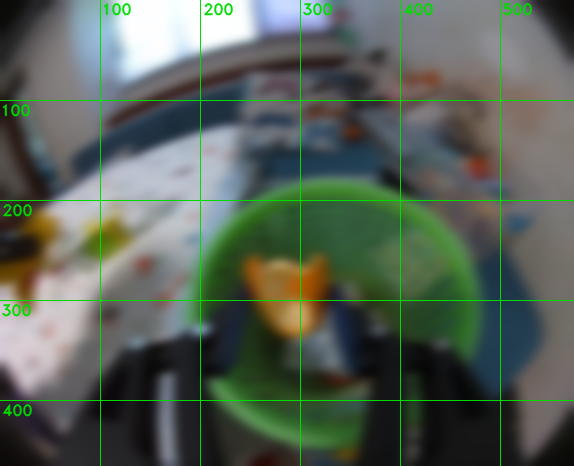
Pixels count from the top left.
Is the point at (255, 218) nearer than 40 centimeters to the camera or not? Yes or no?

yes

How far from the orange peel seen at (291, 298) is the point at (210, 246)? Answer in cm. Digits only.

13.9

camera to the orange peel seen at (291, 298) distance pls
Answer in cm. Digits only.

10.3

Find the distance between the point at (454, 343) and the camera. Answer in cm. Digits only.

13.2

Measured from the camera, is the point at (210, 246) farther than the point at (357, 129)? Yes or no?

no

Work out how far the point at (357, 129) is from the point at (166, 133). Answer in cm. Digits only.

111.8

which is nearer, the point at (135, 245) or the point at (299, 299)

point at (299, 299)

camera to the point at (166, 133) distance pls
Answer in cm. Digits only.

112.4

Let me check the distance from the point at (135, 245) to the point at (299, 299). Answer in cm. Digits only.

26.1

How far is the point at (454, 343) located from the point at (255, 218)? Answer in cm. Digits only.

24.3

